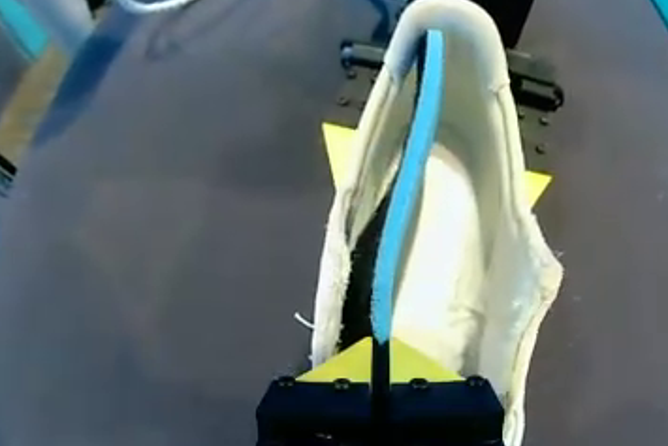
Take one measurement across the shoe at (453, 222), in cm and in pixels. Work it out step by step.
Real size ≈ 7.5 cm
Edge pixels: (338, 194), (546, 245)
Size in the image = √((546 - 338)² + (245 - 194)²) = 214 px
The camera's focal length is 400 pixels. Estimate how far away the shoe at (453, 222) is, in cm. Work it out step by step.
Distance from the camera = focal length · real size / size in the image = 400 · 7.5 / 214 = 14.0 cm
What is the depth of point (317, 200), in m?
0.237
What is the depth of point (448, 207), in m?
0.162
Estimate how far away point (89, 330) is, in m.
0.198
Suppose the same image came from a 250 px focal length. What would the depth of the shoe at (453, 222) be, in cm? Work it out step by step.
Distance from the camera = focal length · real size / size in the image = 250 · 7.5 / 214 = 8.8 cm
